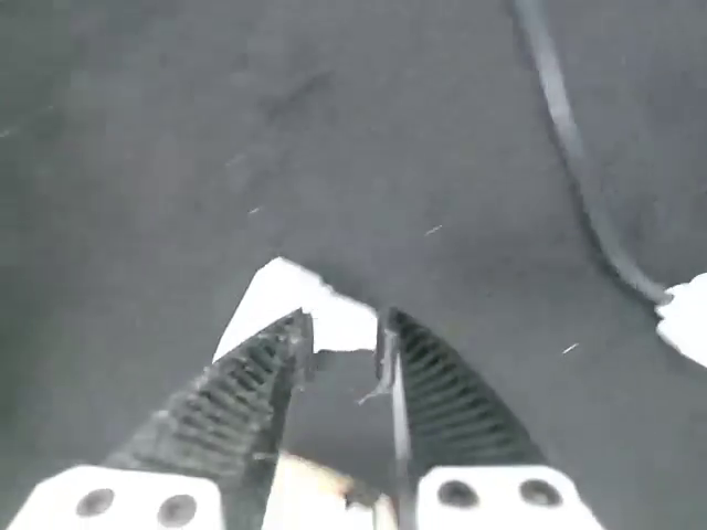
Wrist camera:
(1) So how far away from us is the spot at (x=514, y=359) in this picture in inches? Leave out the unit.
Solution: 7.6
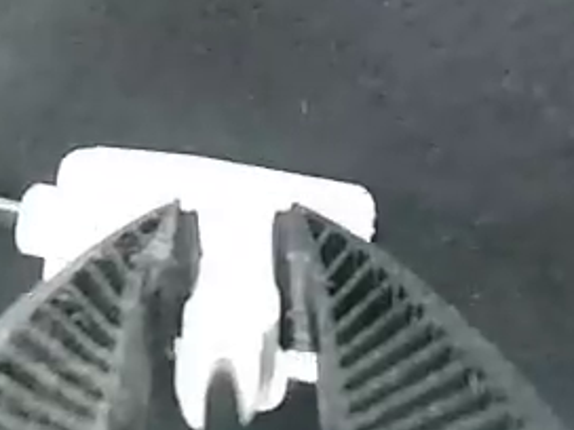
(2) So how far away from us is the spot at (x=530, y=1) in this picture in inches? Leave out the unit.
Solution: 5.6
